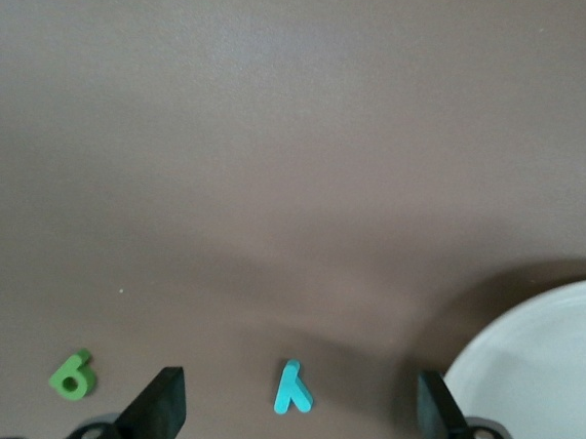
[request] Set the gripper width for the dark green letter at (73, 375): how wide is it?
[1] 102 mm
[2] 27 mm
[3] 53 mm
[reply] 2
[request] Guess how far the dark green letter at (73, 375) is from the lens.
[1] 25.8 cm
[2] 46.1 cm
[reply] 1
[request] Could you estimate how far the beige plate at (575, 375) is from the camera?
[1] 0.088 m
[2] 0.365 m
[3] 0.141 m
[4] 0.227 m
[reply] 4
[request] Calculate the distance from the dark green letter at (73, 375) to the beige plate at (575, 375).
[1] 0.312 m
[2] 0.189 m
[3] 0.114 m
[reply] 1
